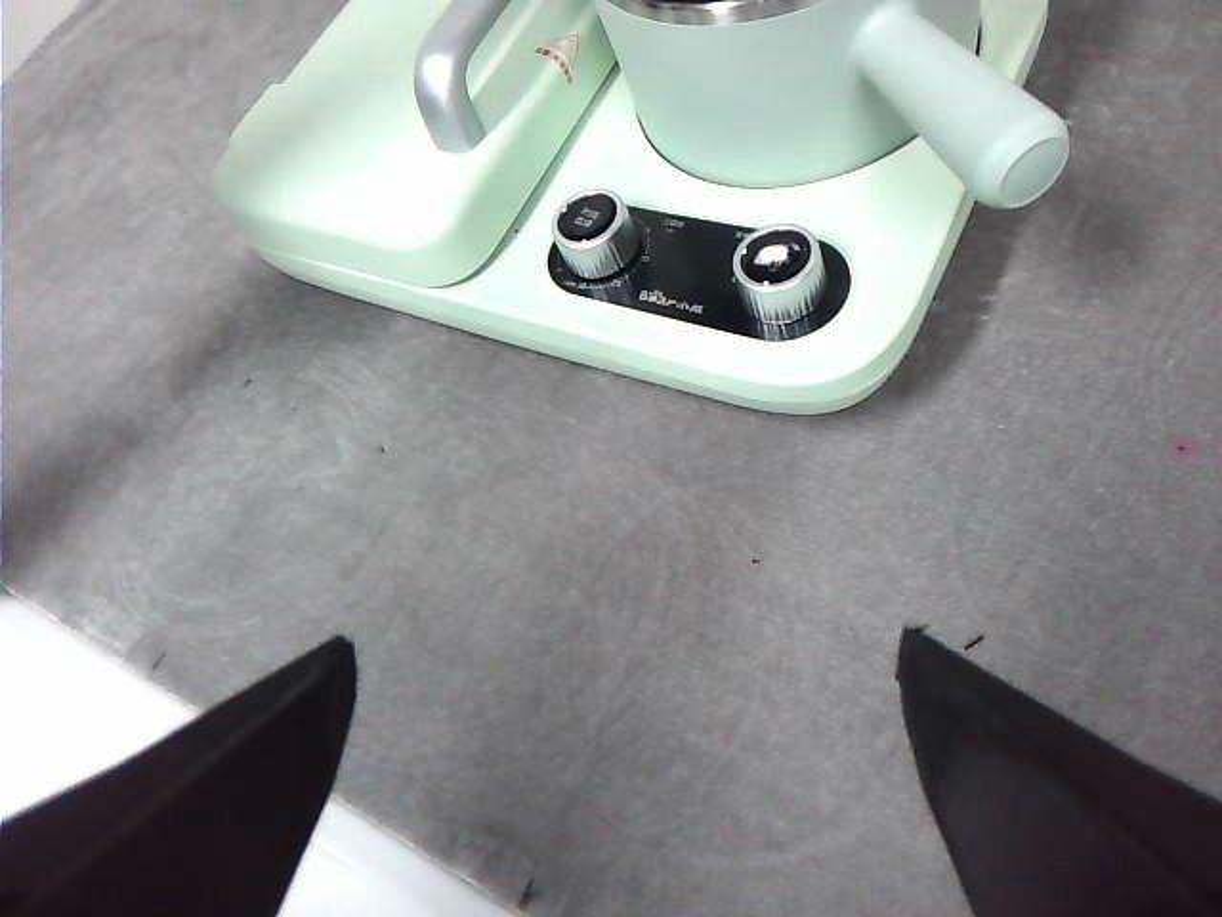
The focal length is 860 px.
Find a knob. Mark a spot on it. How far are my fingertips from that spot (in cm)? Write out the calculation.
Where the fingertips would meet: pixel (633, 662), depth ≈ 12.3 cm
Knob: pixel (596, 230), depth ≈ 35.7 cm
Ahead = object depth − fingertip depth = 35.7 − 12.3 = 23.4 cm
Right of the fingertips ≈ -1.3 cm
Down from the fingertips ≈ -12.3 cm
Total distance = √(ahead² + right² + down²) = √(23.4² + (-1.3)² + (-12.3)²) = 26.5 cm
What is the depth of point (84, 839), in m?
0.074
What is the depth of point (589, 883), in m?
0.308
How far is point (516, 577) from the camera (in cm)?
37.6
